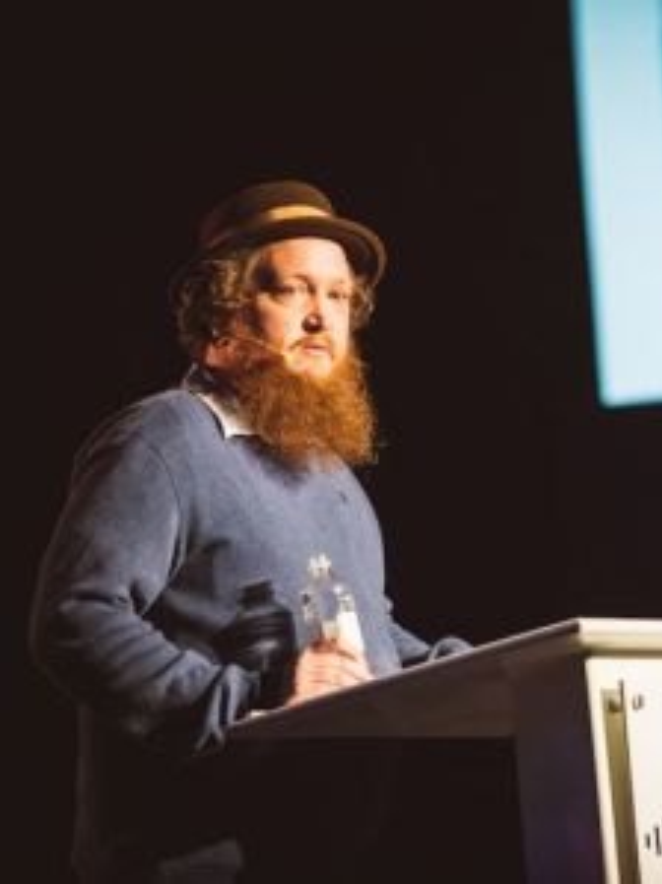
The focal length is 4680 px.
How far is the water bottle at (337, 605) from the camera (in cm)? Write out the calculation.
Edges: (325, 554), (350, 654)
Real size ≈ 14.3 cm
Size in the image = √((350 − 325)² + (654 − 554)²) = 103 px
Depth = focal length × real size ÷ size in the image = 4680 × 14.3 ÷ 103 = 649.7 cm
